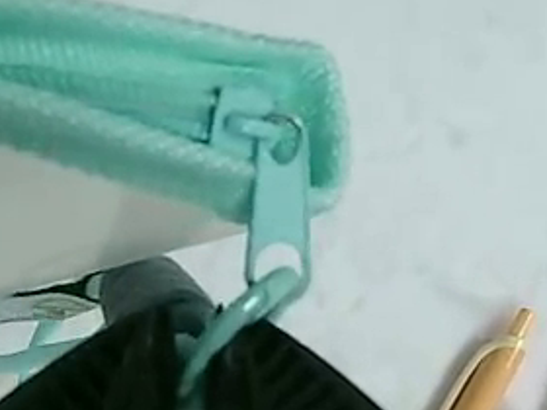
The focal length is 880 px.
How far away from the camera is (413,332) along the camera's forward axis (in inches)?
11.82

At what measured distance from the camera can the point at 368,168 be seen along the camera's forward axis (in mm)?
301

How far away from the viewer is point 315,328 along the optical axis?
0.961ft

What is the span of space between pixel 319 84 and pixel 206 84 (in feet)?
0.056

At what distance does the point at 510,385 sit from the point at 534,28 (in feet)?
0.406

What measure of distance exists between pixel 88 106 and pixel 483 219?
0.701 ft

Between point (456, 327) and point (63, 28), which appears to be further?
point (456, 327)

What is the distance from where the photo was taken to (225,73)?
4.96 inches

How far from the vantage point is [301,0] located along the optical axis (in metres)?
0.298

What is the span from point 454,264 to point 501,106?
57 millimetres

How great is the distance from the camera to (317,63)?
130 millimetres

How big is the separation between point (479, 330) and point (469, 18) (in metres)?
0.107

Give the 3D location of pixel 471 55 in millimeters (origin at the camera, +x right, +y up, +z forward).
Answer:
(68, 51, 310)

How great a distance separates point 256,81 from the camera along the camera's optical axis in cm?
12.7

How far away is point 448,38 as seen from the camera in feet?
1.011

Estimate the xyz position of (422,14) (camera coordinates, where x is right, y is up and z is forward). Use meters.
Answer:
(0.051, 0.065, 0.306)

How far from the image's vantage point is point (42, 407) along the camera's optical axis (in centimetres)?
11.1

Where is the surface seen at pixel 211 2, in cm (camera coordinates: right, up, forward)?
(-2.0, 6.7, 29.1)

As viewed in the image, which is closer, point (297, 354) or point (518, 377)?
point (297, 354)

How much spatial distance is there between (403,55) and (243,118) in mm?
189

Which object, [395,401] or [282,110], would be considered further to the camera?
[395,401]
